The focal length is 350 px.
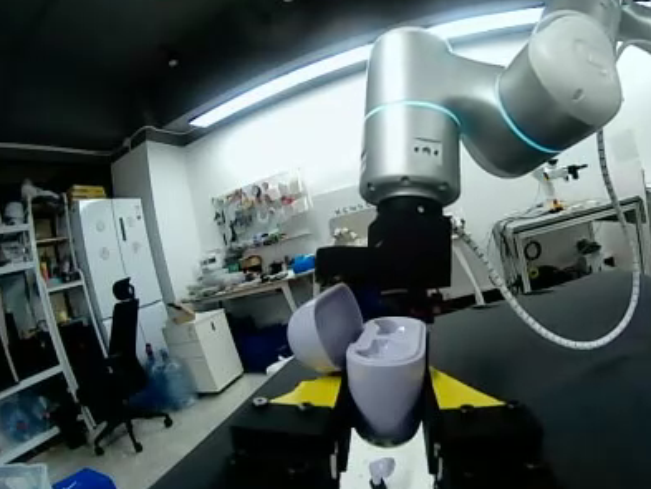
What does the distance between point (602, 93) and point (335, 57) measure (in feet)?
9.579

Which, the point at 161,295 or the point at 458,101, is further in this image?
the point at 161,295

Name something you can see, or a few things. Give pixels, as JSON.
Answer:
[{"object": "lavender earbud case", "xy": [385, 360]}]

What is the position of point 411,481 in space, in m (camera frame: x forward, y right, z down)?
(0.218, 0.057, 0.183)

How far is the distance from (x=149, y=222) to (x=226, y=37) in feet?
6.728

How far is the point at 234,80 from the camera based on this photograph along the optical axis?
10.489ft

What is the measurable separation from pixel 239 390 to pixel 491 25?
12.120 feet

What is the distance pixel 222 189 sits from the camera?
12.376ft

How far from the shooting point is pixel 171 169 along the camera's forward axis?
372.9cm

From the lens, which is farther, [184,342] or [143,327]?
[143,327]

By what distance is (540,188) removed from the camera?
2539mm

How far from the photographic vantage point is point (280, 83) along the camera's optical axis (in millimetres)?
2982

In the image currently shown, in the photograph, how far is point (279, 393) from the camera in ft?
1.618

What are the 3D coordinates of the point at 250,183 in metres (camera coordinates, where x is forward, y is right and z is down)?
(3.636, -0.805, -0.640)

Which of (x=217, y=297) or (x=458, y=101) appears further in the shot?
(x=217, y=297)

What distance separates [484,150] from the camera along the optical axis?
30.8 centimetres

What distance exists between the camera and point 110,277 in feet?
9.174

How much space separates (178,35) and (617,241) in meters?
4.549
